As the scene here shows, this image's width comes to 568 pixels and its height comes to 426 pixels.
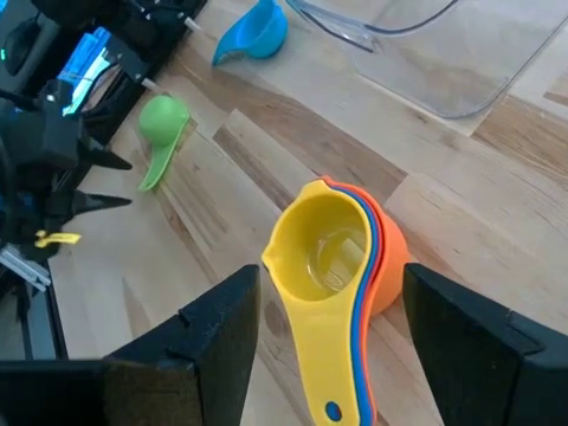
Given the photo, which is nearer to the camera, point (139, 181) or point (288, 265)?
point (288, 265)

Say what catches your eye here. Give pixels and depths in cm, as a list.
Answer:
- yellow cup (322,253): 27.1 cm

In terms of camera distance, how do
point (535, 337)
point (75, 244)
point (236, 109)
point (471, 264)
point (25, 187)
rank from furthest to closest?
point (75, 244) → point (236, 109) → point (25, 187) → point (471, 264) → point (535, 337)

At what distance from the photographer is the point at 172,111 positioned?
1.577 ft

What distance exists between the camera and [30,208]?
1.251 ft

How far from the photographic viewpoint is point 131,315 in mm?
424

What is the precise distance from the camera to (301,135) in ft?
1.190

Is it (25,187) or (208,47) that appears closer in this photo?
(25,187)

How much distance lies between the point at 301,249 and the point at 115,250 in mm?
318

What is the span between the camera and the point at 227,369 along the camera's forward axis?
7.3 centimetres

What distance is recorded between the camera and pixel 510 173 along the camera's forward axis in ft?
0.782

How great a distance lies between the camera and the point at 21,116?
345mm

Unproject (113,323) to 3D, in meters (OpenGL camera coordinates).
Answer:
(-0.193, -0.125, -0.440)

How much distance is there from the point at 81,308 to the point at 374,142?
0.417 meters

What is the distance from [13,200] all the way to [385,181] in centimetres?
33.1

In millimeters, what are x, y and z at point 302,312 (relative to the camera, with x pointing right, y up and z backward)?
(11, -58, -223)

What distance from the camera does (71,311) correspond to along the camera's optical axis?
0.503 meters

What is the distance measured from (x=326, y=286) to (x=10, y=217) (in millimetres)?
307
